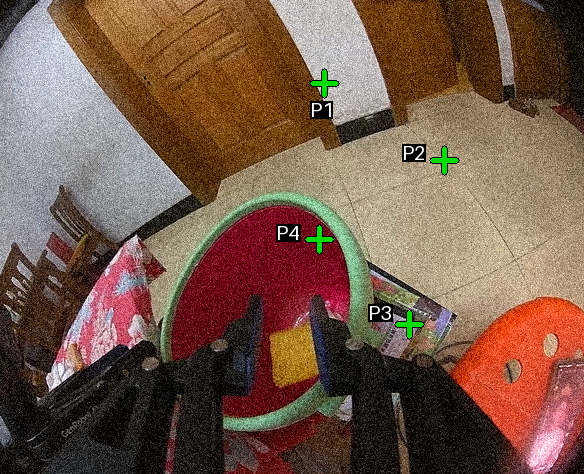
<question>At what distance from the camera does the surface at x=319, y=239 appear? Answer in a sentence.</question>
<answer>The distance from the camera to the surface at x=319, y=239 is 10.7 inches.</answer>
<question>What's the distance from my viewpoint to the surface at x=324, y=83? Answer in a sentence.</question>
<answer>The surface at x=324, y=83 appears at a camera distance of 37.9 inches.</answer>
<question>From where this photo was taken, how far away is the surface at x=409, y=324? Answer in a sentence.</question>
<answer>In camera coordinates, the surface at x=409, y=324 has a depth of 13.2 inches.</answer>
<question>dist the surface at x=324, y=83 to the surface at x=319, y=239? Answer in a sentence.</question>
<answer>A string stretched from the surface at x=324, y=83 to the surface at x=319, y=239 would measure 41.1 inches.</answer>
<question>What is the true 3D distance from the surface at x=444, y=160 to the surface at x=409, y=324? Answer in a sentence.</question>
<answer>A straight line from the surface at x=444, y=160 to the surface at x=409, y=324 would be 34.7 inches long.</answer>
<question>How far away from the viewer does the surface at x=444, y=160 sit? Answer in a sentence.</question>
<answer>The camera is separated from the surface at x=444, y=160 by 33.7 inches.</answer>
